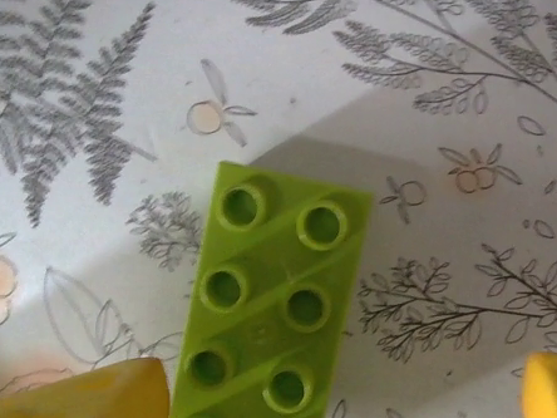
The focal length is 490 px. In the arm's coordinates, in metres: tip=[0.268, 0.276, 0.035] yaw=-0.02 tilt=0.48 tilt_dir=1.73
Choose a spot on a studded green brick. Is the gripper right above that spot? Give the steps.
Studded green brick: pixel (267, 345)
Spot straight below the gripper: (353, 348)
Gap right in the picture ≈ -0.015 m
Gap up in the picture ≈ 0.006 m
Picture right, in the arm's axes = (cos(yaw), sin(yaw)) = (cos(-0.02), sin(-0.02)) = (1.000, -0.020)
Picture up, in the arm's axes = (-sin(yaw), cos(yaw)) = (0.020, 1.000)
Move = gap right × picture right + gap up × picture up = -0.015 × (1.000, -0.020) + 0.006 × (0.020, 1.000) = (-0.015, 0.006) m
New position = tip + move = (0.268, 0.276) + (-0.015, 0.006) = (0.253, 0.282) m
Length of the move = √((-0.015)² + 0.006²) = 0.016 m
Lined up (within 0.02 m)? 0.016 < 0.02, so yes
